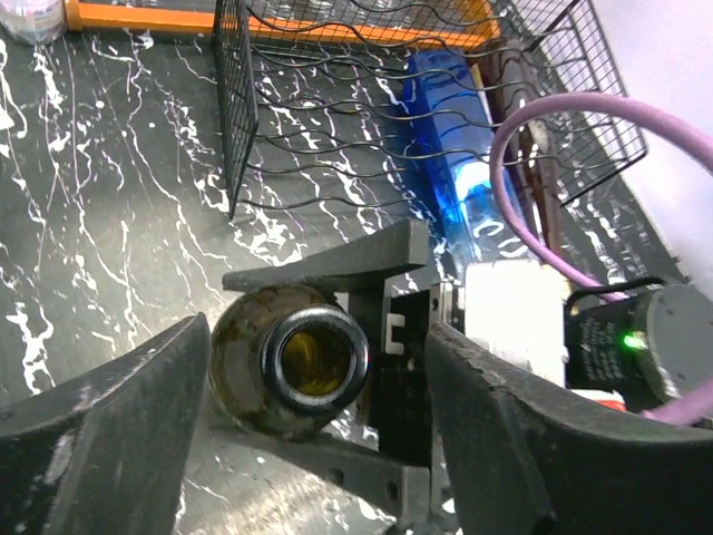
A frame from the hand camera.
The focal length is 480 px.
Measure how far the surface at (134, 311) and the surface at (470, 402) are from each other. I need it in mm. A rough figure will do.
342 mm.

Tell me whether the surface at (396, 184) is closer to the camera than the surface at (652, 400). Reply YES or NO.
NO.

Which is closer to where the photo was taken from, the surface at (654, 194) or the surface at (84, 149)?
The surface at (84, 149).

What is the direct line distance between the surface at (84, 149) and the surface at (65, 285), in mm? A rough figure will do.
126 mm.

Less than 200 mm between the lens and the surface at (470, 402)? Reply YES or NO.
YES.

